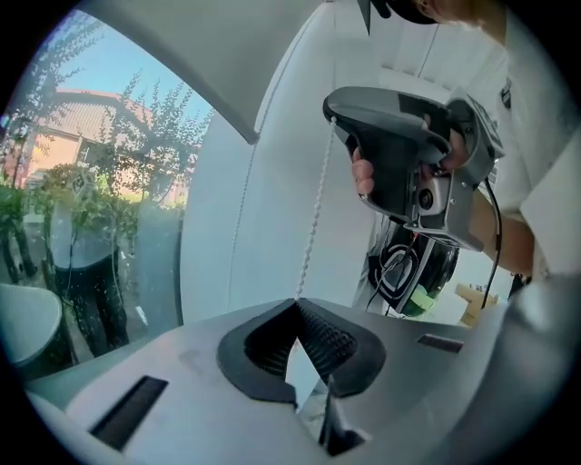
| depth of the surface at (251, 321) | 6.8 cm |
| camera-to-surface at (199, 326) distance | 5.8 cm |
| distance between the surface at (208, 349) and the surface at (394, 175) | 19.4 cm |
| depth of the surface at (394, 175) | 11.6 cm |
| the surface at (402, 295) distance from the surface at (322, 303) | 57.5 cm |
